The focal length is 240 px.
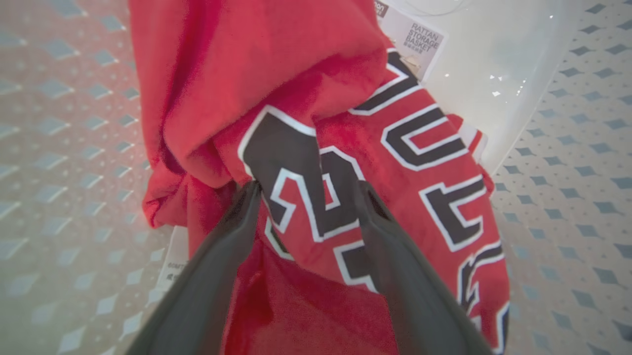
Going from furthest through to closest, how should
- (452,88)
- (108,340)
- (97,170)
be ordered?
(452,88) > (97,170) > (108,340)

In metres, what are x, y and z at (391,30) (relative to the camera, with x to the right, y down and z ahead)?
(0.045, -0.085, 0.143)

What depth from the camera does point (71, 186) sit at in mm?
98

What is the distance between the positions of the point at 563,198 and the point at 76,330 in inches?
8.13

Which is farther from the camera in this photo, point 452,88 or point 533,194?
point 452,88

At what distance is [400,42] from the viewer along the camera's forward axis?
145 mm

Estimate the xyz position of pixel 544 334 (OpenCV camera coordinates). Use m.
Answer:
(0.093, 0.066, 0.092)

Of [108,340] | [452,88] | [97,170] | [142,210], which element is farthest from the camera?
[452,88]

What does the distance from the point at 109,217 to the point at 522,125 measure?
22.6 centimetres

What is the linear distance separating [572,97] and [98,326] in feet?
0.773

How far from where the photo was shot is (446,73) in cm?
15.0

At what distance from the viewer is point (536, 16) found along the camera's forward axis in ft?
0.441

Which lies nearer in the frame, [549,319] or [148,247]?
[549,319]

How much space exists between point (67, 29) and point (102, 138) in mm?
47

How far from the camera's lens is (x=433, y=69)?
0.150 m

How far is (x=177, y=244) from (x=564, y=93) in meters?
0.222

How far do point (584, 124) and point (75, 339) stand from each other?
0.230 meters

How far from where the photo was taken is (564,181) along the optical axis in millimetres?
107

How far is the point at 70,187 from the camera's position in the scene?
97 millimetres

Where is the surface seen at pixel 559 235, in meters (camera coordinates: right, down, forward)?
(0.108, 0.028, 0.102)

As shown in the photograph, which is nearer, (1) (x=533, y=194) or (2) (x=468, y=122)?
(1) (x=533, y=194)

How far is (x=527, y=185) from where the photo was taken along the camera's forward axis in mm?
123

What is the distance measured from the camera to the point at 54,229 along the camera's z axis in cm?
9.0
